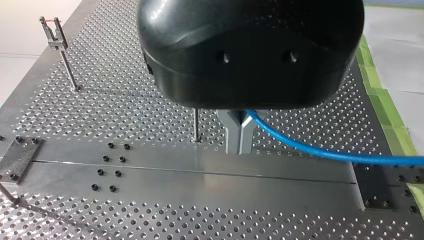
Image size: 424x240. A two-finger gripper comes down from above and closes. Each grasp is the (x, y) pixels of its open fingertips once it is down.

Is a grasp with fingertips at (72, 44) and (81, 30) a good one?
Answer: No

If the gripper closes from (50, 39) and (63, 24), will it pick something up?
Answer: Yes

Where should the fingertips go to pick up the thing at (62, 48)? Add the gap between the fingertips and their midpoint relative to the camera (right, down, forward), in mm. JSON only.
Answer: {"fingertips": [[43, 39], [62, 26]], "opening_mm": 50, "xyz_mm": [-304, -177, 576]}

